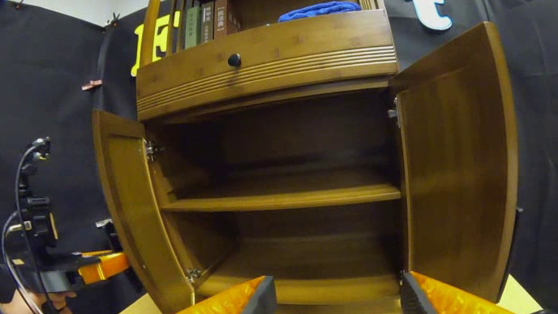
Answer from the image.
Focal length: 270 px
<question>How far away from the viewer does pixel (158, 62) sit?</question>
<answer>It's about 50.9 cm away.</answer>
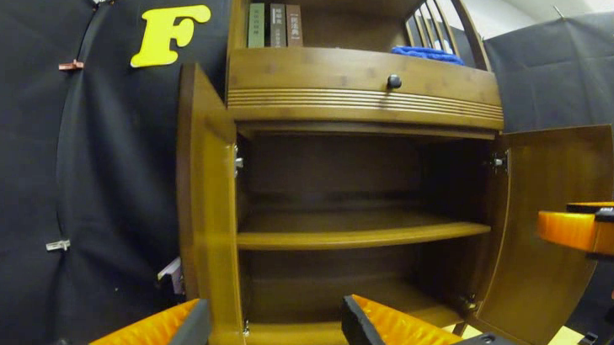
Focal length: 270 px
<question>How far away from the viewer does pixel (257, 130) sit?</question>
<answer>It's about 44.5 cm away.</answer>
